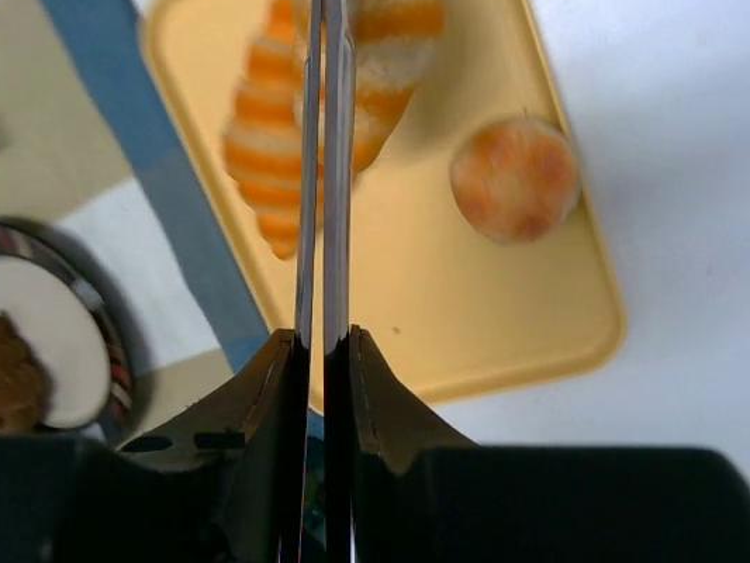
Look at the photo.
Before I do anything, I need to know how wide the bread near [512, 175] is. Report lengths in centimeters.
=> 6.4
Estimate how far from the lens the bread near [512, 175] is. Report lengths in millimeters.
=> 283
